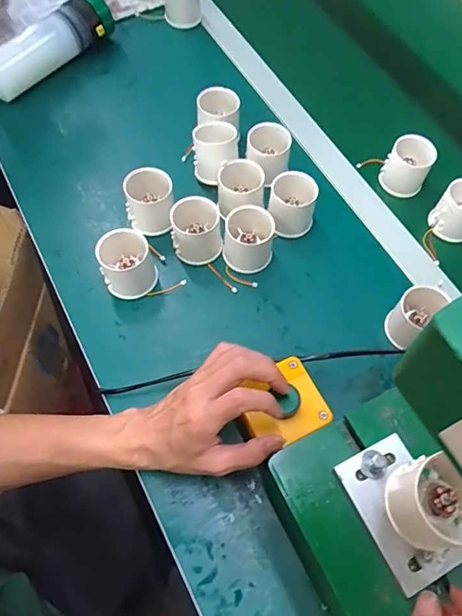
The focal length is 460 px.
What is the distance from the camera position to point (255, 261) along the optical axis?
0.50m

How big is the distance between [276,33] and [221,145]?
0.57 m

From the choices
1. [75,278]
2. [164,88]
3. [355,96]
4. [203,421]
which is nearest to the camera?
[203,421]

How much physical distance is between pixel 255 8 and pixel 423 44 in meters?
0.56

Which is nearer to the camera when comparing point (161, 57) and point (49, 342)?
point (49, 342)

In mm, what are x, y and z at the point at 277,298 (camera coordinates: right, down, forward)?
(52, -9, 495)

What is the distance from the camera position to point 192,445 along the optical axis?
35.4 cm

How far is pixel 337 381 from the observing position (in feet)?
1.46

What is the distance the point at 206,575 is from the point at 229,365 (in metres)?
0.18

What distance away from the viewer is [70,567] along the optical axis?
20.47 inches

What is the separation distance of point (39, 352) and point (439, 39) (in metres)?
1.18

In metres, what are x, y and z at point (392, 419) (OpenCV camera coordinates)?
(0.136, 0.094, 0.372)

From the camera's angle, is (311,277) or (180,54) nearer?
(311,277)

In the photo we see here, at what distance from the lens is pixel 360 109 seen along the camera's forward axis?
1247 mm

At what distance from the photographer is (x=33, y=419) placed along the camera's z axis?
404 millimetres

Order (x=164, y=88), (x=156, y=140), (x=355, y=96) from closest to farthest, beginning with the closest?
(x=164, y=88) → (x=156, y=140) → (x=355, y=96)

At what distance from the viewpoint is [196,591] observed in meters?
0.36

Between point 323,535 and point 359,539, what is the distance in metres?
0.03

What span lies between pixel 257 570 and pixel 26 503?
0.30m

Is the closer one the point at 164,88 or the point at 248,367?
the point at 248,367

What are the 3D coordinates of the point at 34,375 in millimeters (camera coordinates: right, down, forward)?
(-248, 87, 591)

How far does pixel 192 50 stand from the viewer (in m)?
0.71

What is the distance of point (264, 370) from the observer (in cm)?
35.1
